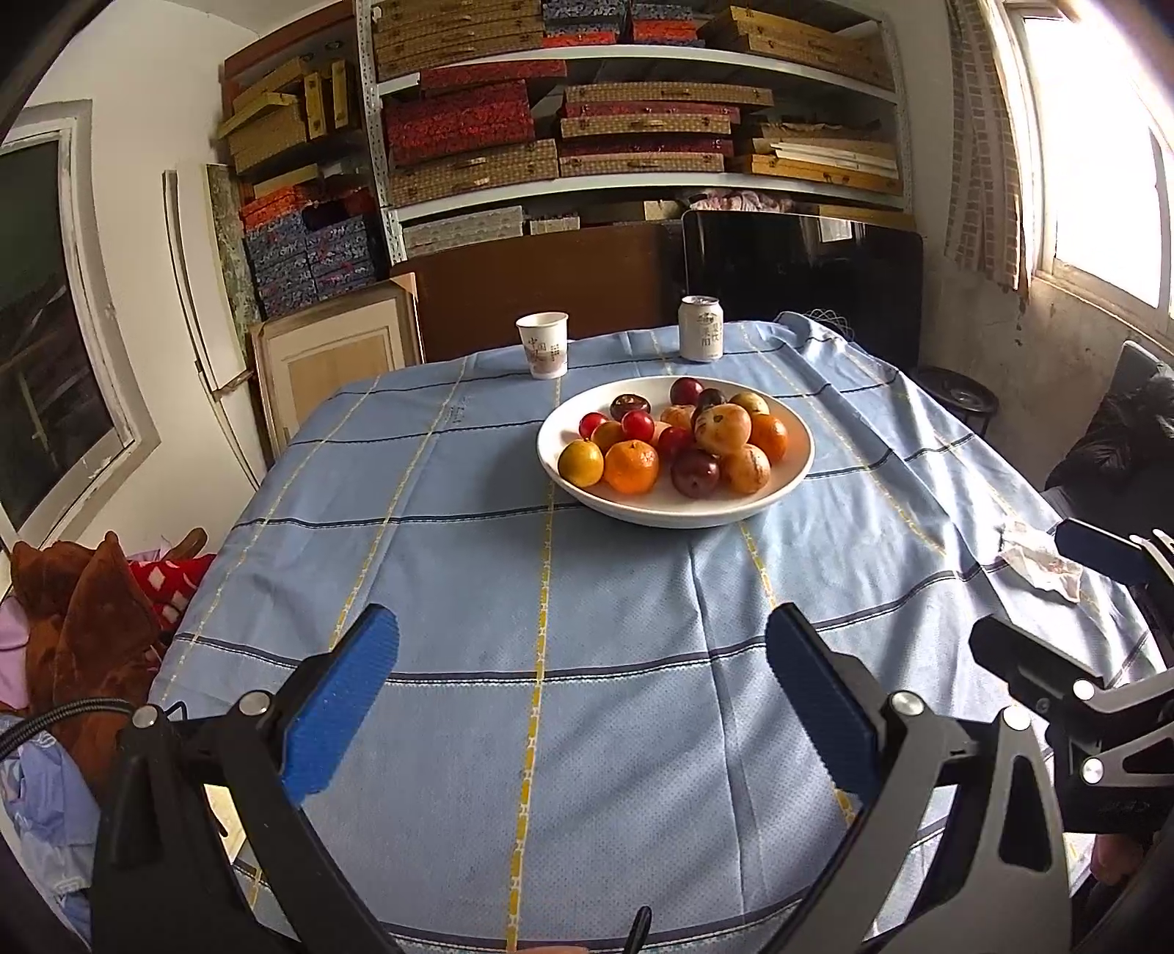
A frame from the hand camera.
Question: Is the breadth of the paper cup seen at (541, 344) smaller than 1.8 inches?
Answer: No.

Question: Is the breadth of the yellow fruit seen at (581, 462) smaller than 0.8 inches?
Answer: No.

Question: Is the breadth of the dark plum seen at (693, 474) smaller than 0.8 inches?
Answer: No.

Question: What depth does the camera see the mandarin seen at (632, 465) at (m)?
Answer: Approx. 0.357 meters.

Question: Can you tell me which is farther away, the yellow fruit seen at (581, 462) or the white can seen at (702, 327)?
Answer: The white can.

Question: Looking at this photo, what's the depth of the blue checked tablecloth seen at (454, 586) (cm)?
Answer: Approx. 32.4 centimeters.

